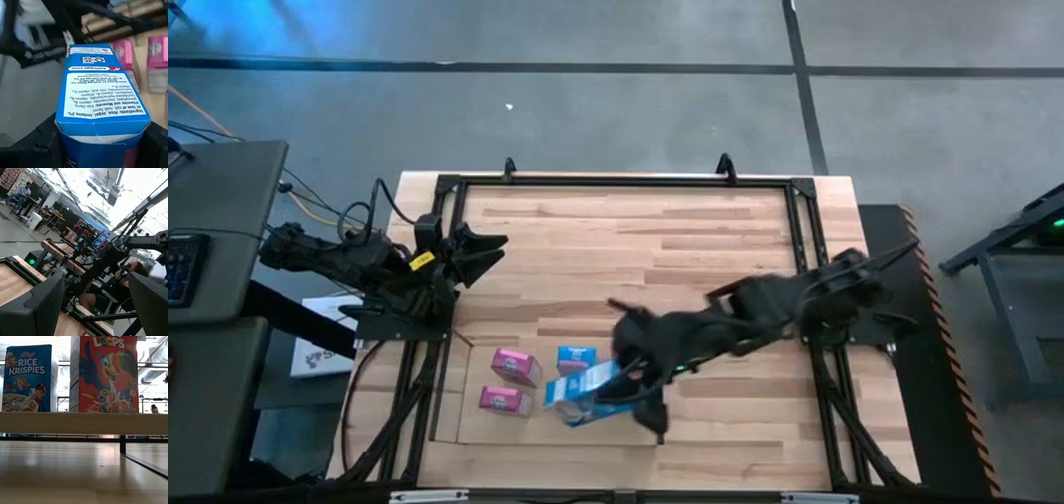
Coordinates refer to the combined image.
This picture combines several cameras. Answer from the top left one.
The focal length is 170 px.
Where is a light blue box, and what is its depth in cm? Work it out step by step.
Location: (103, 96)
Edges: (56, 111), (147, 111)
Size in pixels = 147 - 56 = 91 px
Real size ≈ 4.2 cm
Depth = focal length · real size / size in pixels = 170 · 4.2 / 91 = 7.8 cm
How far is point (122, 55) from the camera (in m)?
0.34
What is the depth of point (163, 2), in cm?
55.6
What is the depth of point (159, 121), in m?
0.38
